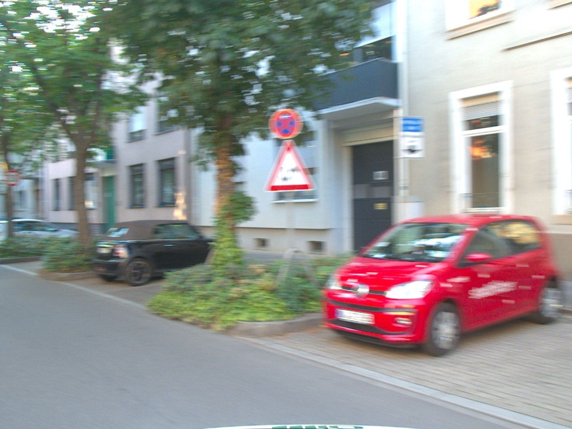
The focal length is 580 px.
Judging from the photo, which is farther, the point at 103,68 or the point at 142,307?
the point at 103,68

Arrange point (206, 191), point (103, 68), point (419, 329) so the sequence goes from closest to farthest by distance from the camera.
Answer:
point (419, 329), point (103, 68), point (206, 191)

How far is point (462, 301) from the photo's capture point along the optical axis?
21.4 ft

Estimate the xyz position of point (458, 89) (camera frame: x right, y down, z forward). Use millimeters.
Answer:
(3832, -2642, 12824)

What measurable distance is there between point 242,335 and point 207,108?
143 inches

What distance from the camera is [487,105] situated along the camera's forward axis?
1248 centimetres

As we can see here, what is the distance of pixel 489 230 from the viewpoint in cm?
764

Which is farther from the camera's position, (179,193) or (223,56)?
(179,193)

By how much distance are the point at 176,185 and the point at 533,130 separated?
1597 cm

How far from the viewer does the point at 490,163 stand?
15469 millimetres

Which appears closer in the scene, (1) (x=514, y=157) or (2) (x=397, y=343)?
(2) (x=397, y=343)

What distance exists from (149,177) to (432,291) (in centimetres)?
2121

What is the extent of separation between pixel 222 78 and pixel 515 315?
5.28 metres

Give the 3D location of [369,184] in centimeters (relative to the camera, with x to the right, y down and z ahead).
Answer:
(231, -79, 1595)

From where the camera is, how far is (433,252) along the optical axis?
690 centimetres

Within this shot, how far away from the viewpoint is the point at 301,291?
8.19m

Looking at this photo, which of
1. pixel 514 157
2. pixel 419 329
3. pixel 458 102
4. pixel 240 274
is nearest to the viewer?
pixel 419 329

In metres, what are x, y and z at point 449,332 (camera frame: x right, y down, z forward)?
(1.77, 1.22, 6.27)

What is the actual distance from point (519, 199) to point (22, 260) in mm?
16789

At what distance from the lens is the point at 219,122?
9.07m

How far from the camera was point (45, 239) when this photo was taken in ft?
75.4

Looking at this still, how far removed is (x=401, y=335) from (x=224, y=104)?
432 cm

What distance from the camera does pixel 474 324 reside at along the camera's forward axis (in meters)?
6.64
